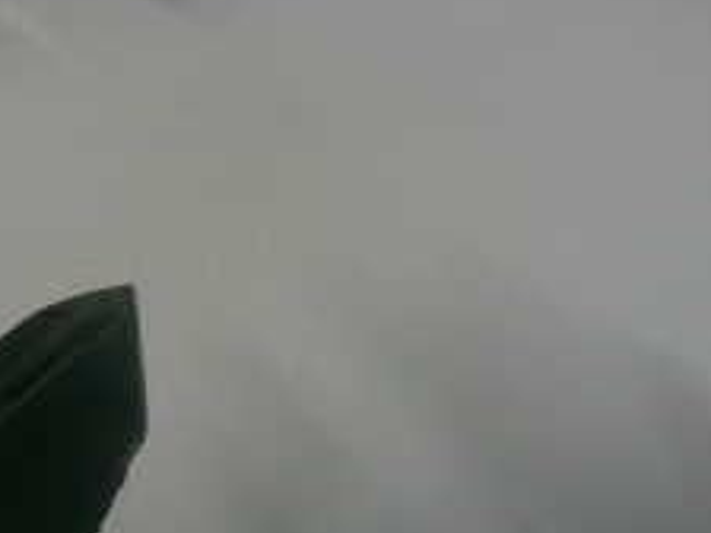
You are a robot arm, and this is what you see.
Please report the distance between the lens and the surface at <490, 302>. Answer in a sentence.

Its depth is about 171 mm.

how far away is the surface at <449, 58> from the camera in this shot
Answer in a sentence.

That's 242 mm.

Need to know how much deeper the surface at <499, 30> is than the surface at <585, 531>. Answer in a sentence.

It's 119 mm farther away.

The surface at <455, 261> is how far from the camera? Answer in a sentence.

The camera is 181 mm from the surface at <455, 261>.

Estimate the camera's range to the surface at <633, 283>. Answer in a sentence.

It's roughly 170 mm from the lens.

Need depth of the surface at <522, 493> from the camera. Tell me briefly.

Approximately 139 mm.

